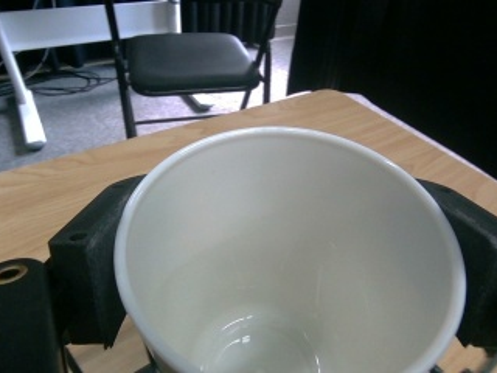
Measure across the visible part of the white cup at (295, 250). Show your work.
Physical span ≈ 7.0 cm
Endpoints: (115, 250), (458, 250)
Span in the image = 458 - 115 = 343 px
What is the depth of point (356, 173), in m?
0.09
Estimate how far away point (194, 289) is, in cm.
10.4
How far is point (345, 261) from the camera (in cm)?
9.7
